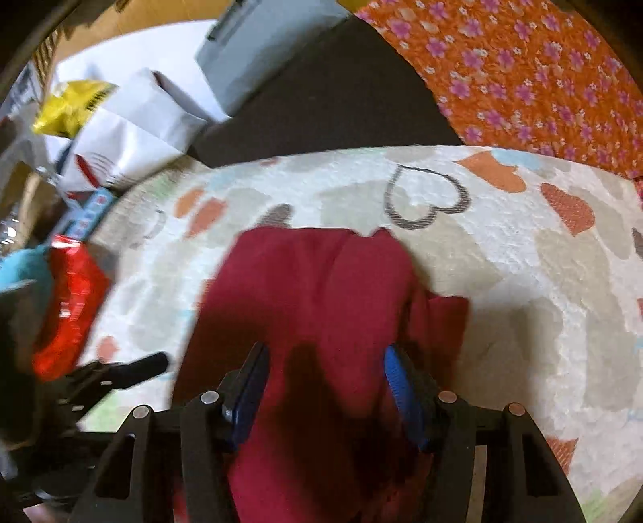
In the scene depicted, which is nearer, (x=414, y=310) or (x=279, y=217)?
(x=414, y=310)

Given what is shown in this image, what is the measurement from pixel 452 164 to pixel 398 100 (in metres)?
0.14

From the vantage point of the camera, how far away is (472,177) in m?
0.26

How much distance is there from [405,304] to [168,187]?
70.5 centimetres

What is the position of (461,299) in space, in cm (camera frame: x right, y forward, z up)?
(10.7, 17.1, -1.1)

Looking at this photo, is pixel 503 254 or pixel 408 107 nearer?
pixel 503 254

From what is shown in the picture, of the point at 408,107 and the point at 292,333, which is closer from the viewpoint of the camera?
the point at 292,333

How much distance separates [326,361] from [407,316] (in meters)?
0.05

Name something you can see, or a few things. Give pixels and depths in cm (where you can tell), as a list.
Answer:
- yellow packet [68, 105]
- red packet [68, 298]
- red cloth [318, 290]: 16.0 cm

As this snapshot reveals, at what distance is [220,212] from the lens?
388 mm

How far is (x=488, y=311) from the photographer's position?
17.4cm

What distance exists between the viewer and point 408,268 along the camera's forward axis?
0.493 ft

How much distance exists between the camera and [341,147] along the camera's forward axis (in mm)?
414

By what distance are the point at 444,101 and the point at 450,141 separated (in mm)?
75

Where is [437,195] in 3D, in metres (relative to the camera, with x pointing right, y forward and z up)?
(0.137, 0.261, 0.107)

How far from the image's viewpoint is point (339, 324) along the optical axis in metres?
0.14

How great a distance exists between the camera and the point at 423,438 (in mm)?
60

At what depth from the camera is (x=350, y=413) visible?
0.11m
